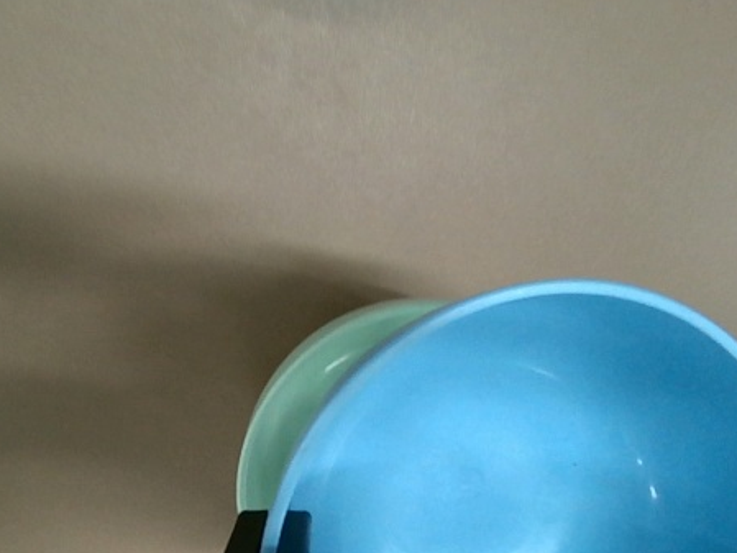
| farther target (the green bowl near (311,386), the surface at (496,53)) | surface at (496,53) |
| farther target (the surface at (470,543), the surface at (242,396)) | surface at (242,396) |
| farther target (the surface at (463,163), the surface at (583,502)) | surface at (463,163) |
| point-to-point distance the surface at (242,396)–the green bowl near (311,386) (cm) | 6.9 |
| depth at the surface at (266,312) (cm) | 26.2 |
